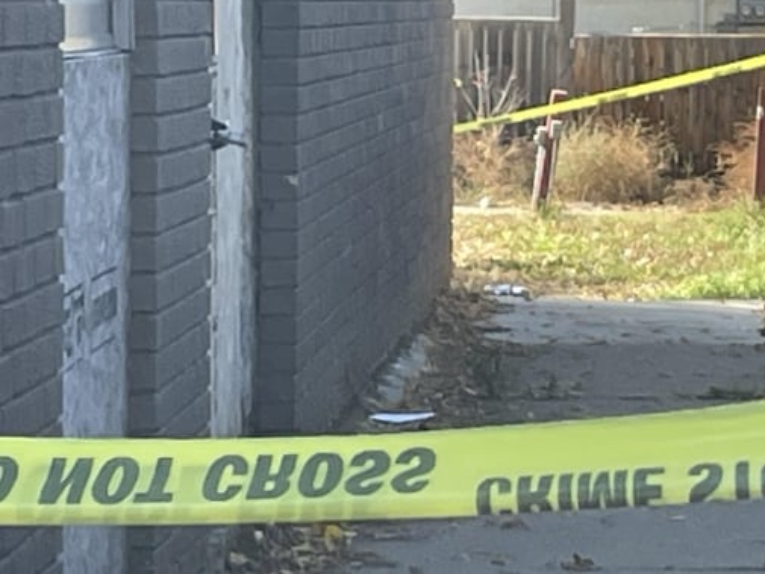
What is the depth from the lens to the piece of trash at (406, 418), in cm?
870.3
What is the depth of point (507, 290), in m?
13.28
